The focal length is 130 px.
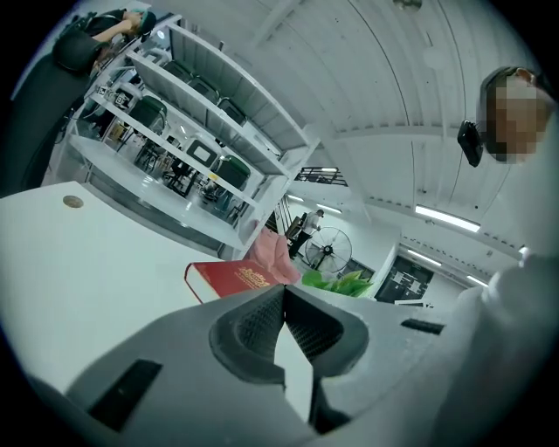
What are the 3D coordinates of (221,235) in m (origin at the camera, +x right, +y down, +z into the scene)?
(-0.545, 0.135, 1.126)

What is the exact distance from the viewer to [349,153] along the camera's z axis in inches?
88.53

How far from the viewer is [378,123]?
133.2cm

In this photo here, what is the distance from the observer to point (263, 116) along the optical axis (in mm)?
1184

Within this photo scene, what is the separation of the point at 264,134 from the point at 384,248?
13.587 ft

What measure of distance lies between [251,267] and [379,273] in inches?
164.03

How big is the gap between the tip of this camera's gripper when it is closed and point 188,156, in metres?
1.047

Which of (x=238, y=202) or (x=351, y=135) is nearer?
(x=351, y=135)

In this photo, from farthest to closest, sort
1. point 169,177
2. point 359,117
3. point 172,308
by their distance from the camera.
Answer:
1. point 169,177
2. point 359,117
3. point 172,308

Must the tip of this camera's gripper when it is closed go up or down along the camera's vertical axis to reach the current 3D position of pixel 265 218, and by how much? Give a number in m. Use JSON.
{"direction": "up", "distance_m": 0.070}

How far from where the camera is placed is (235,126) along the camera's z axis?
0.835m

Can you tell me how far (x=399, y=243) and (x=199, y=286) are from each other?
203.41 inches

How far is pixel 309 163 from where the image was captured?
17.760ft

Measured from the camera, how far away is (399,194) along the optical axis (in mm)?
2198

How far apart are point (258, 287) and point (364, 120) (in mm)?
2346

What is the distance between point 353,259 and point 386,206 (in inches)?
74.06

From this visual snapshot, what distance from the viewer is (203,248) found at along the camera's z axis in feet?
4.980

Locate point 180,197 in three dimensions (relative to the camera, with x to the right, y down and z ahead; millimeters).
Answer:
(-1076, -242, 1187)

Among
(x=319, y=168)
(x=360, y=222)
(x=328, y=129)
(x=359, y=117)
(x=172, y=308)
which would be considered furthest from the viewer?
(x=319, y=168)

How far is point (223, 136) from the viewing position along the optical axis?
1.166 metres

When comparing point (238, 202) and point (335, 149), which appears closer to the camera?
point (335, 149)

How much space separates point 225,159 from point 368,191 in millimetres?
3279

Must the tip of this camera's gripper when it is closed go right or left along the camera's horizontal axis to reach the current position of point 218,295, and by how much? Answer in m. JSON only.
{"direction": "left", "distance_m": 0.120}

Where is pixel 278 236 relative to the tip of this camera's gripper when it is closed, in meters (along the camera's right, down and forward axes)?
(-0.058, 0.179, 1.818)

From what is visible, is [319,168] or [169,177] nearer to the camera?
[169,177]

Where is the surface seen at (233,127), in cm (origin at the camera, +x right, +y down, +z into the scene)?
(-36.1, -69.8, 83.8)

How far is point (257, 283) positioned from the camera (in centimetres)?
33.3
